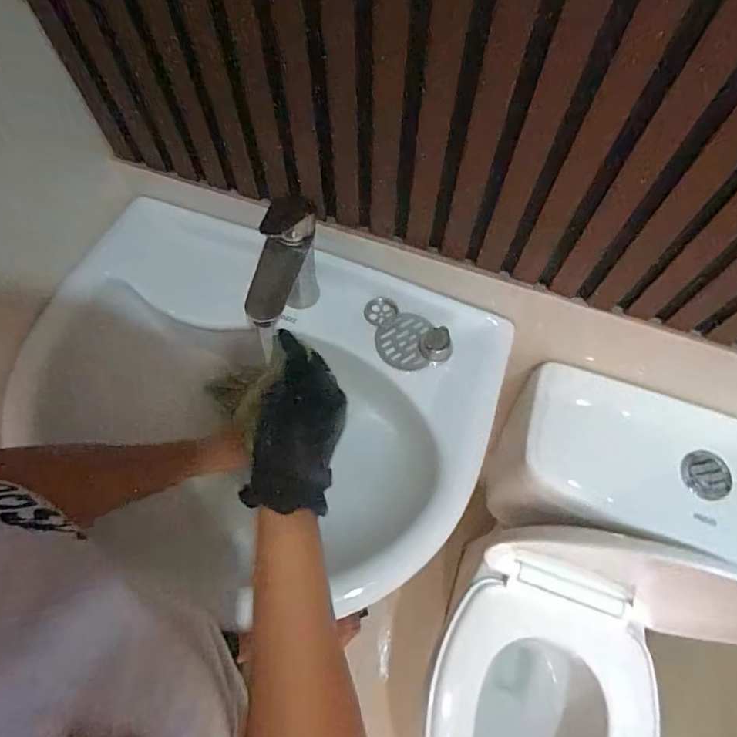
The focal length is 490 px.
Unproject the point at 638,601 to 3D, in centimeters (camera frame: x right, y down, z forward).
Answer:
(42.8, 36.8, 78.1)

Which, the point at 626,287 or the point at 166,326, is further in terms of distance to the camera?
the point at 166,326

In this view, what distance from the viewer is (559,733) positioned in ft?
2.812

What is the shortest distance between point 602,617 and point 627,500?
0.350 meters

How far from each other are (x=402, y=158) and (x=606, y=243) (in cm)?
19.9

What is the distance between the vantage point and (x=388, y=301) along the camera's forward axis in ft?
1.905

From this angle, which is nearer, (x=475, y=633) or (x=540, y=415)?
(x=540, y=415)

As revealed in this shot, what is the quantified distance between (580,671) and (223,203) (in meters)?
0.988

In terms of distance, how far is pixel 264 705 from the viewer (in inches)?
11.61

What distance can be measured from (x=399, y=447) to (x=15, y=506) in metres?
0.428

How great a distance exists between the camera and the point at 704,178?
0.344m

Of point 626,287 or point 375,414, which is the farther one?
point 375,414

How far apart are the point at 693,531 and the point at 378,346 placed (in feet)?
1.292

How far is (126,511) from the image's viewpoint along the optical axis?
50.2cm

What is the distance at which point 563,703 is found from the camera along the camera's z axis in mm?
895

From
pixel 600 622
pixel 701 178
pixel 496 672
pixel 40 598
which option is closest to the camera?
pixel 40 598

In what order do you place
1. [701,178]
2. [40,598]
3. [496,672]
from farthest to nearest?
1. [496,672]
2. [701,178]
3. [40,598]

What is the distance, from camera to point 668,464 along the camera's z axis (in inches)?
22.44

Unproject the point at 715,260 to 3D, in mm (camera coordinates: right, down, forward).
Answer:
(290, -90, 402)

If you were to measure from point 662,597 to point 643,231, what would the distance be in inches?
22.19

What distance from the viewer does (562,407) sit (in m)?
0.601

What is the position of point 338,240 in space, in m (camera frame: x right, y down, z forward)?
(-0.034, -0.145, 0.555)

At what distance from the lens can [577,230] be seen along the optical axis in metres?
0.429
